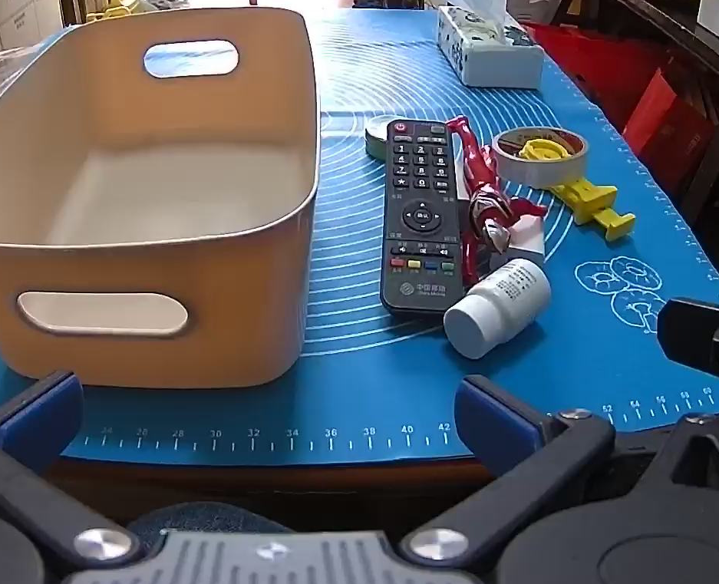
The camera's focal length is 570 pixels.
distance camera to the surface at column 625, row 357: 33 cm.
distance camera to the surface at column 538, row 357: 33 cm.
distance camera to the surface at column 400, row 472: 28 cm.
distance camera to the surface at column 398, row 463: 28 cm.
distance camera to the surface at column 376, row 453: 28 cm.
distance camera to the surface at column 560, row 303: 36 cm.
